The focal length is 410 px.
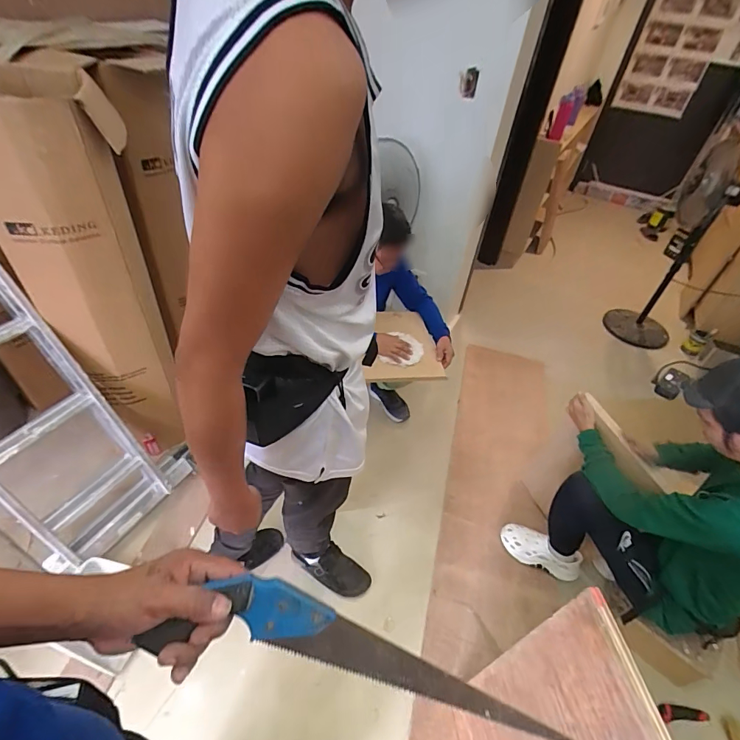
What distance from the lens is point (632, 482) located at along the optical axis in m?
1.124

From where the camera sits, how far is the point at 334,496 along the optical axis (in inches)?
37.25

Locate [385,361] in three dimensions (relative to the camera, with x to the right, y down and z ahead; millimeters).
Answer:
(56, -30, 1473)

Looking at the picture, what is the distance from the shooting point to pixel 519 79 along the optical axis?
163.6 cm

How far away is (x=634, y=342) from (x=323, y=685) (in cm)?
231.6

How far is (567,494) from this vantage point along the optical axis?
1.322 metres

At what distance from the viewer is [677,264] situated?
223.3 centimetres

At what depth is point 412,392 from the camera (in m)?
1.858

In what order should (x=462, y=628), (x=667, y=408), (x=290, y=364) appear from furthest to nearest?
(x=667, y=408) > (x=462, y=628) > (x=290, y=364)

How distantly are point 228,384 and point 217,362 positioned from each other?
0.104 ft

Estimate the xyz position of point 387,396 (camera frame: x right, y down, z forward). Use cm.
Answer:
(7.9, 12.2, 187.6)

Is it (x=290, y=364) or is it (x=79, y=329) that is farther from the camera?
(x=79, y=329)

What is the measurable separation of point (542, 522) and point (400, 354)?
2.570 ft

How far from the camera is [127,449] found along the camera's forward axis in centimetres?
135.5

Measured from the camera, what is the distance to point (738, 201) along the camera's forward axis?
187.6cm

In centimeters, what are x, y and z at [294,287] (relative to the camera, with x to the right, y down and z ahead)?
(-9.0, -9.9, 49.4)

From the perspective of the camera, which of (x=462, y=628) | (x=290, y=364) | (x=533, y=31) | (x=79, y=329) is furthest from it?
(x=533, y=31)

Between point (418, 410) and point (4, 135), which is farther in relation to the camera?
point (418, 410)

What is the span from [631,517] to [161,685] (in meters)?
1.352

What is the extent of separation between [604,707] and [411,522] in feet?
3.057

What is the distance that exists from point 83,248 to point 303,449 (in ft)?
2.804

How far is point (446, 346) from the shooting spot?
1.552m
